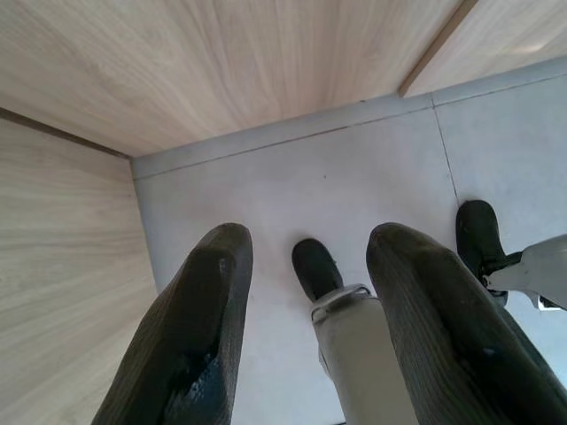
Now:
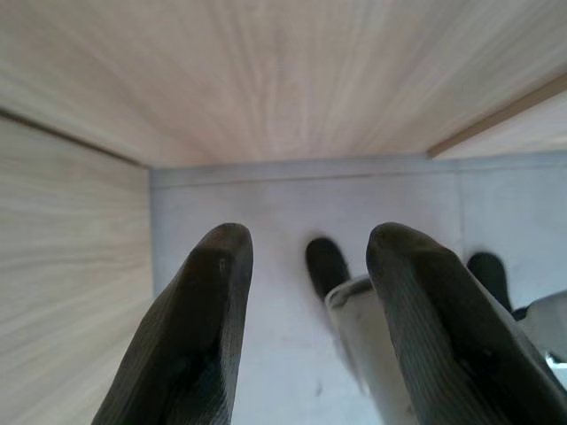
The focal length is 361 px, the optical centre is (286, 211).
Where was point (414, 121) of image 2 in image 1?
[370, 50]
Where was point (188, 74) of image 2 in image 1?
[123, 19]
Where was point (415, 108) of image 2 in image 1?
[365, 30]
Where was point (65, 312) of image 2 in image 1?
[60, 294]
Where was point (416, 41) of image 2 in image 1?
out of view
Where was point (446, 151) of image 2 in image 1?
[415, 84]
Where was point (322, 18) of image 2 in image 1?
out of view
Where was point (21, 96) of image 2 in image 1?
out of view
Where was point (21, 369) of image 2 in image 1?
[23, 348]
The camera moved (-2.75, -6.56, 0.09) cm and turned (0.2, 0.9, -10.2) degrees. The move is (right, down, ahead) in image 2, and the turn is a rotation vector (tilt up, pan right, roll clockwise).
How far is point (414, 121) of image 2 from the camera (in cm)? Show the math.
Same point in image 1: (370, 50)
Lens distortion: small
Corrected for the turn = (370, 50) rotated by (-0.2, -0.9, 10.2) degrees = (391, 69)
Disparity in y = 69 − 121 = -52 px
Pixels from centre = 69 − 211 = -142 px
Depth = (focal length × move down − pixels from centre × move ahead) / disparity = (361 × (-6.56) − (-142) × 0.09) / (-52) = (-2368.16 − (-12.78)) / (-52) = -2355.38 / (-52) = 45.3 cm
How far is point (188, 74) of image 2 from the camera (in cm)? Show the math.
Same point in image 1: (123, 19)
Lens distortion: small
Corrected for the turn = (123, 19) rotated by (-0.2, -0.9, 10.2) degrees = (153, -7)
Disparity in y = -7 − 74 = -81 px
Pixels from centre = -7 − 211 = -218 px
Depth = (focal length × move down − pixels from centre × move ahead) / disparity = (361 × (-6.56) − (-218) × 0.09) / (-81) = (-2368.16 − (-19.62)) / (-81) = -2348.54 / (-81) = 29.0 cm
